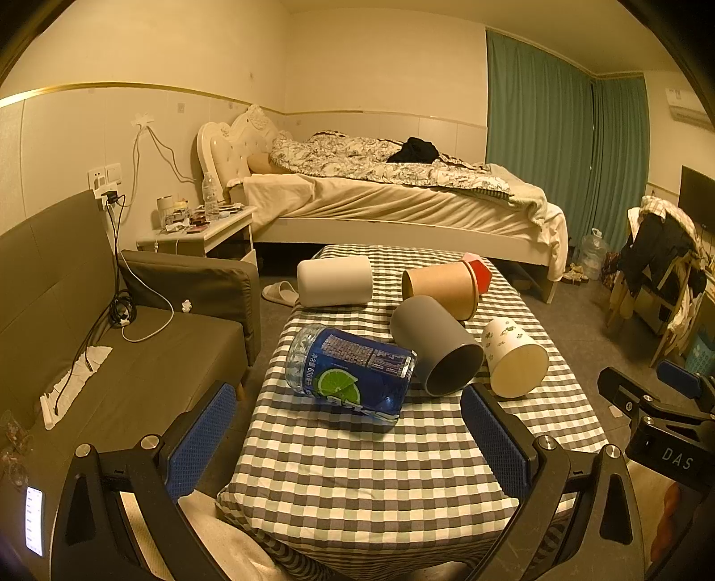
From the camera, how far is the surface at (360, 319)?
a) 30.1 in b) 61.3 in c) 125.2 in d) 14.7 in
d)
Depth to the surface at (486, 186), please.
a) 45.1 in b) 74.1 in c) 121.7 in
a)
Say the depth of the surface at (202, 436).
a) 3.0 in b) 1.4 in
a)
